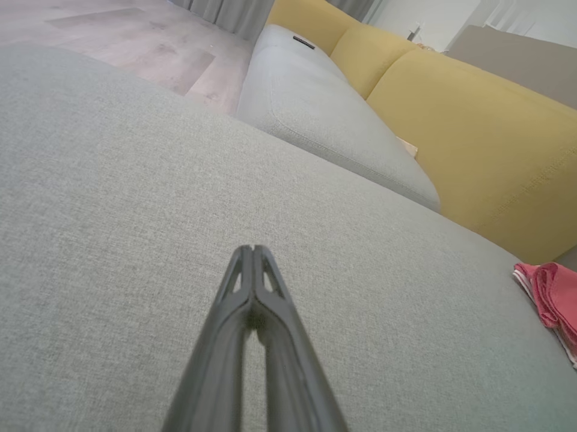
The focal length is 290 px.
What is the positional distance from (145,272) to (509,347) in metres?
0.377

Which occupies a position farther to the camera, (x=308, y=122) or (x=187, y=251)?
(x=308, y=122)

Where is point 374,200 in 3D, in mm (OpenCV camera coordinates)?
(122, -22, 439)

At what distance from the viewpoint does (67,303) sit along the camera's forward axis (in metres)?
0.140

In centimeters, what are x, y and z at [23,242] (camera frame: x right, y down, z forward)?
(-15.2, 1.5, 14.7)

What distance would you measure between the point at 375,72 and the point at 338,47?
1.100m

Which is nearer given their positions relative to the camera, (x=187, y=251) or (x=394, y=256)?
(x=187, y=251)

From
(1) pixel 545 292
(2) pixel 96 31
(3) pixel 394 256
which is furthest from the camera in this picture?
(2) pixel 96 31

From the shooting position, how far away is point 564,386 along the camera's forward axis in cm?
34.2

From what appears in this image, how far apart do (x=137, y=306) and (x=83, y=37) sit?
171.8 centimetres

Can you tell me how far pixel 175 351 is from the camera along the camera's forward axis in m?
0.154

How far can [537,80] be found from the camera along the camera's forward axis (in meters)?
1.181

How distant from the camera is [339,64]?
7.609 ft

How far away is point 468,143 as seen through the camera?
0.925m

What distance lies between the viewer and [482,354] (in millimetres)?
294

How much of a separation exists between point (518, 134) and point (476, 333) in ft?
2.295

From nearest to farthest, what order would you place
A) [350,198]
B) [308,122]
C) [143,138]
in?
1. [143,138]
2. [350,198]
3. [308,122]

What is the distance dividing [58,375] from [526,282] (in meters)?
0.600

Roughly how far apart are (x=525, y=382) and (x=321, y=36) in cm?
288.9

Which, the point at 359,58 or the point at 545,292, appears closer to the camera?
the point at 545,292

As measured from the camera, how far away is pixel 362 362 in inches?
8.49

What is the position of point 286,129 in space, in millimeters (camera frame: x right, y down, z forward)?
(-6, -194, 669)

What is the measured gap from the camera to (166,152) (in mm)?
270
